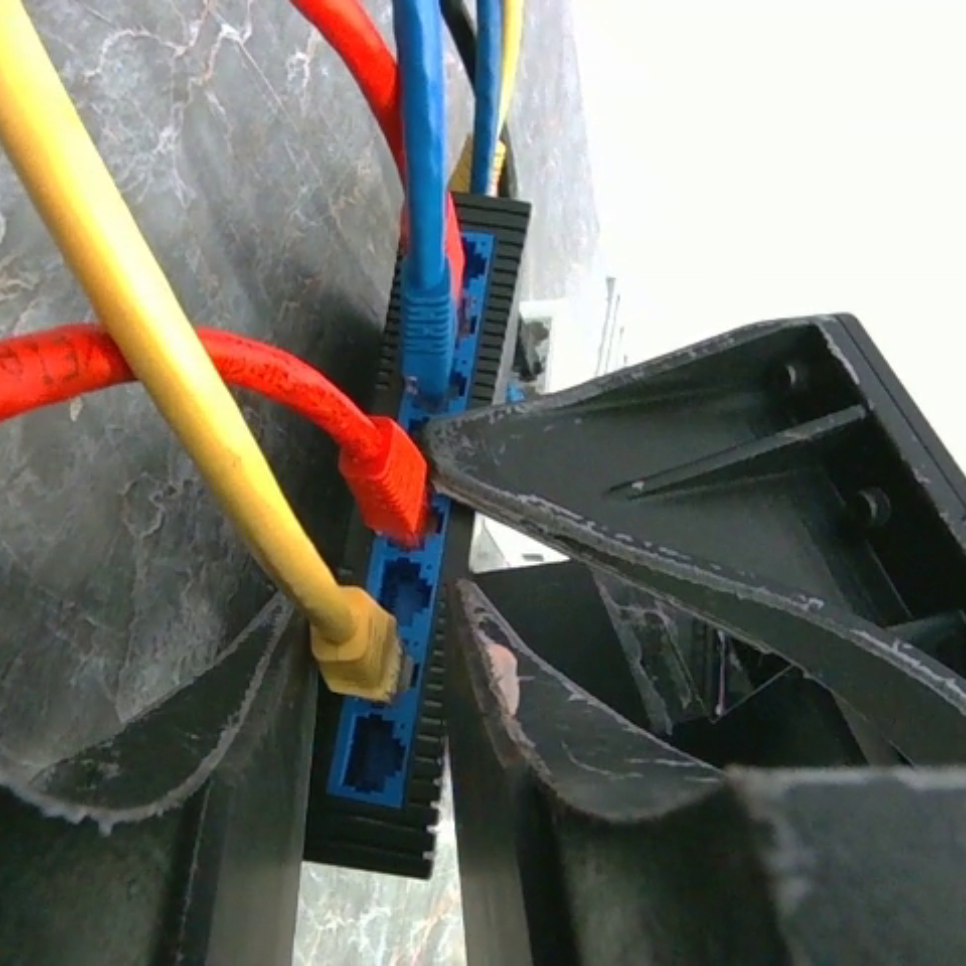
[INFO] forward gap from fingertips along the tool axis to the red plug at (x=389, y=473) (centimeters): 1.4
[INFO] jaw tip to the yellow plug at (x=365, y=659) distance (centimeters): 1.4
